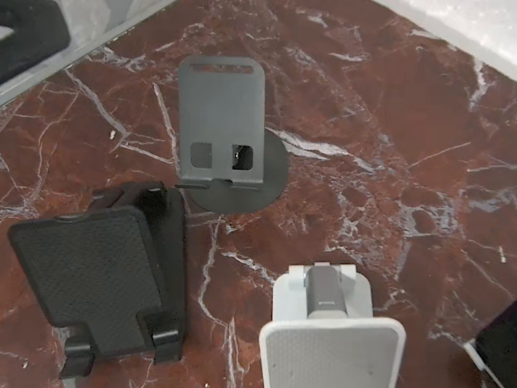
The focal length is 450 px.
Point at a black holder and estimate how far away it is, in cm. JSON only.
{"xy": [102, 262], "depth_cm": 24.4}
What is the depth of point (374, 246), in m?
0.331
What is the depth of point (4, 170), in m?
0.368
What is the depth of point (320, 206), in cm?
34.8
